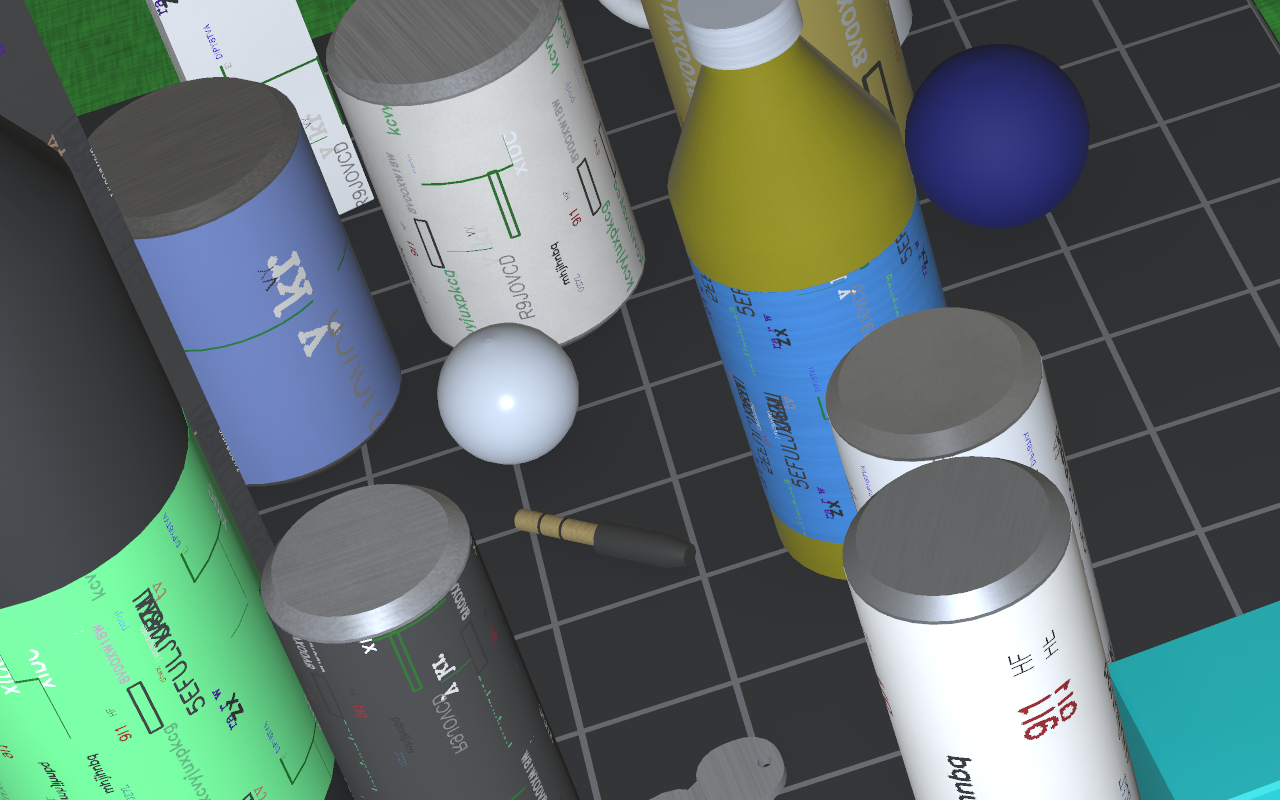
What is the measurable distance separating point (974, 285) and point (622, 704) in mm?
187

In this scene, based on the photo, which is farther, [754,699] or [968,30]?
[968,30]

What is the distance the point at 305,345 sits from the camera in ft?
3.402

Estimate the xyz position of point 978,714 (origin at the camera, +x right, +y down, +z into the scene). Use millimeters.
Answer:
(77, 72, 786)

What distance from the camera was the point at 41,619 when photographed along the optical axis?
0.818 metres

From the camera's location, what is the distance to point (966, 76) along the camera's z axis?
1.039 meters

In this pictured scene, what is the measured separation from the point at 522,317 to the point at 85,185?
197 mm

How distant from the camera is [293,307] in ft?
3.373

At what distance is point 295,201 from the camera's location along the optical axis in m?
1.017

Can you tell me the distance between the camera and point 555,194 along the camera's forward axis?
1047 mm

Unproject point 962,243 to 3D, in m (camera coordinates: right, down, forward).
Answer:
(0.100, -0.049, 1.071)

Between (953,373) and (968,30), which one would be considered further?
(968,30)

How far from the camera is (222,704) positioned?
0.860 meters

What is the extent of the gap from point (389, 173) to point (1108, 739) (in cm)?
33.3

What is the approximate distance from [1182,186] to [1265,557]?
0.547ft

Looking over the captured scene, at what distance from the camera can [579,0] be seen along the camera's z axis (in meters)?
1.227

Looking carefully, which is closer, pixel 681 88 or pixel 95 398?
pixel 95 398
